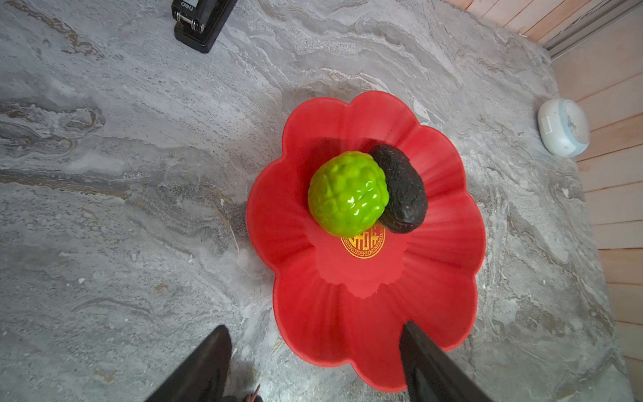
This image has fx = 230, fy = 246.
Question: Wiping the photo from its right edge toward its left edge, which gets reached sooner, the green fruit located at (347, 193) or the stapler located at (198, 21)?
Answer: The green fruit

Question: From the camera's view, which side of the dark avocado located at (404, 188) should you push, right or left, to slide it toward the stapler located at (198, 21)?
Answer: Right

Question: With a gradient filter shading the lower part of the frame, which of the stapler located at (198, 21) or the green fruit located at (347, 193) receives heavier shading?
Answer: The green fruit

